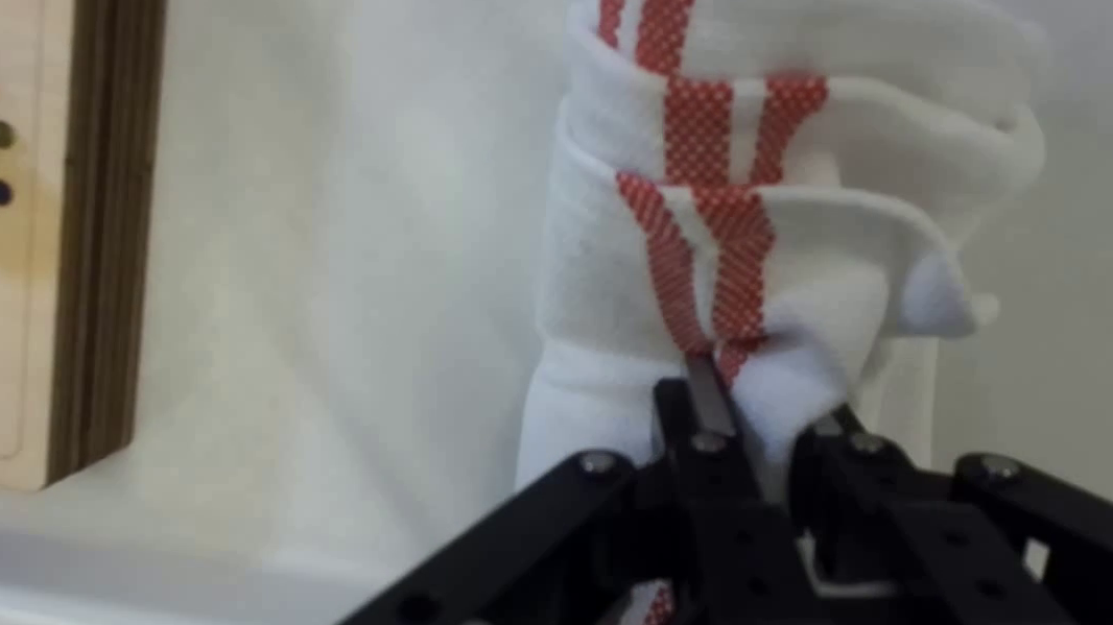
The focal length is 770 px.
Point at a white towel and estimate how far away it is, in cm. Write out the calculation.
Position in the image: (597, 295)
Endpoints: (548, 209), (958, 256)
Size in the image = √((958 − 548)² + (256 − 209)²) = 413 px
True size ≈ 7.7 cm
Depth = focal length × true size / size in the image = 770 × 7.7 / 413 = 14.4 cm
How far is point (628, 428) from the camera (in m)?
0.161
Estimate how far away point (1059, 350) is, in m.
0.183
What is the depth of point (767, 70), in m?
0.129
